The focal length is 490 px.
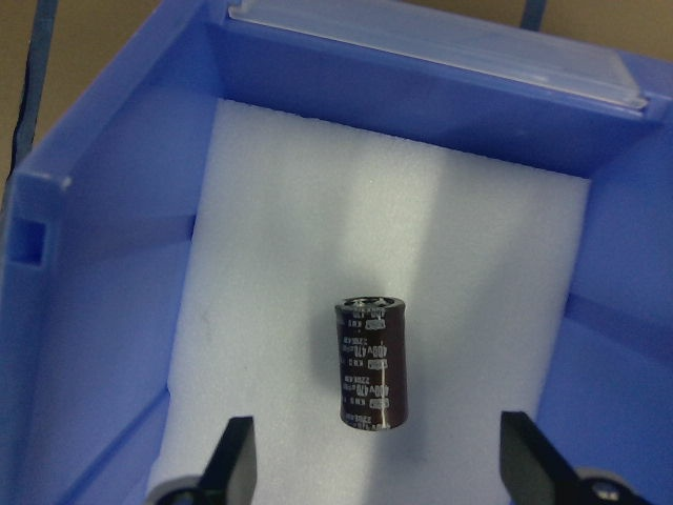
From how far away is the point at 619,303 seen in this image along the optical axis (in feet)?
0.655

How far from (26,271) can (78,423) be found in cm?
6.2

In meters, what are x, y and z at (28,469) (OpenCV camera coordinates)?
(-0.085, 0.060, 0.131)

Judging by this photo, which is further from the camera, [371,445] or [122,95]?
[371,445]

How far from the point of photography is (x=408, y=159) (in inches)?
8.83

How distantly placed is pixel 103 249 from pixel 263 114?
0.105 metres

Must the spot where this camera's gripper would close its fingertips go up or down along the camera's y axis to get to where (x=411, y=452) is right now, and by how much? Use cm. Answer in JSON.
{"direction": "down", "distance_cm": 3.9}

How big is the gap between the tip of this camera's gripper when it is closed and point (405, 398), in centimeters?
5.8

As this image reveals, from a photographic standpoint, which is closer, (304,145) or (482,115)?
(482,115)

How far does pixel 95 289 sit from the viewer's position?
0.475 feet

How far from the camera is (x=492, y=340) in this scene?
0.763 feet

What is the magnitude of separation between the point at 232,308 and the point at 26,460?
0.364ft

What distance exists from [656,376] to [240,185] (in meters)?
0.185

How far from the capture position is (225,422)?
9.27 inches

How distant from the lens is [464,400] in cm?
23.5

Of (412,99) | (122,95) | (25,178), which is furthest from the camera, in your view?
(412,99)

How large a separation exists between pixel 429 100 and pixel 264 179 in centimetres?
8.2

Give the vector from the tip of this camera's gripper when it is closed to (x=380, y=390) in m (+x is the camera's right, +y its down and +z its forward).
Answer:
(0.005, 0.000, 0.047)

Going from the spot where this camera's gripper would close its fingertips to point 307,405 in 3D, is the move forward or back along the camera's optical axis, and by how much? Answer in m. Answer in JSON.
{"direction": "forward", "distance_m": 0.075}

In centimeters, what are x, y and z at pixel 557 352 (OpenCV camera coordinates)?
(10.2, 4.9, 23.1)

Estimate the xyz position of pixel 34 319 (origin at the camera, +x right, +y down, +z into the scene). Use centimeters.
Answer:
(-7.7, 1.7, 12.0)

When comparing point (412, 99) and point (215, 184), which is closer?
point (412, 99)

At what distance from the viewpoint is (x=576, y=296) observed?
225 millimetres

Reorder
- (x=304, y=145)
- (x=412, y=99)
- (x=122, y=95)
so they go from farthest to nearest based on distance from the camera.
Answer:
(x=304, y=145), (x=412, y=99), (x=122, y=95)

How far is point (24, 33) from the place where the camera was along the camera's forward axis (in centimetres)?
22.9

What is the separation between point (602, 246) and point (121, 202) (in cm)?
19.4

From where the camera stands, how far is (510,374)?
23.4 centimetres
